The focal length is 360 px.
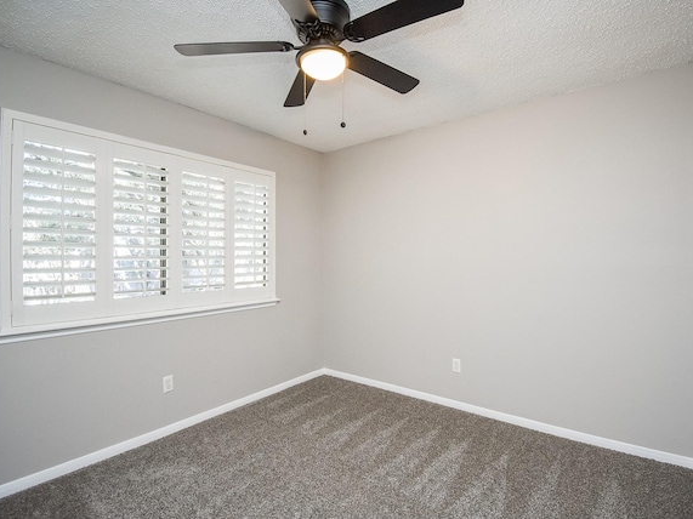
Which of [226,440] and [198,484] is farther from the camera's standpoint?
[226,440]

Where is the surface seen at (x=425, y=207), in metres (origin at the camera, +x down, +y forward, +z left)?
(-0.48, 3.26, -0.74)

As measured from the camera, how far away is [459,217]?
3047 mm

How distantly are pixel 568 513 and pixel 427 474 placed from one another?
2.42ft

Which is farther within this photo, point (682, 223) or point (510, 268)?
point (510, 268)

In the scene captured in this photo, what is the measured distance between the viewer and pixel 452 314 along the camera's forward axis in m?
3.10

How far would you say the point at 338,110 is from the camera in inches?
114

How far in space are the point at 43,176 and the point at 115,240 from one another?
1.72 ft

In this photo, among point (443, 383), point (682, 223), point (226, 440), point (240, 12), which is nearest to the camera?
point (240, 12)

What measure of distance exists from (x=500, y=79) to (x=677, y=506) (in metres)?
2.66

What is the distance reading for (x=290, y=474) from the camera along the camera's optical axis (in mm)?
2189

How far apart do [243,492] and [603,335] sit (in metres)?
2.51

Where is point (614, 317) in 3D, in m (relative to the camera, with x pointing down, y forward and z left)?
(0.39, 2.33, -1.82)

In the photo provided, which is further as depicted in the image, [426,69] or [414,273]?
[414,273]

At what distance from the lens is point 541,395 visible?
2632 mm

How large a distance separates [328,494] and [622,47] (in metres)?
3.02

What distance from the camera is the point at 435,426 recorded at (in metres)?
2.75

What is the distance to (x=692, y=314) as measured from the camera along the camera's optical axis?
2.07 metres

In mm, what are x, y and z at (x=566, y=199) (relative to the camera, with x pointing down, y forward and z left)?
(-437, 2511, -1600)

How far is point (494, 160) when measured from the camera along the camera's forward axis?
2837mm

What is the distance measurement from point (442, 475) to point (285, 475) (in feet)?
3.10

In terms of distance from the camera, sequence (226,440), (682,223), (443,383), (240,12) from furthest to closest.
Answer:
(443,383)
(226,440)
(682,223)
(240,12)

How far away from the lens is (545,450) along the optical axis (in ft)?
7.71
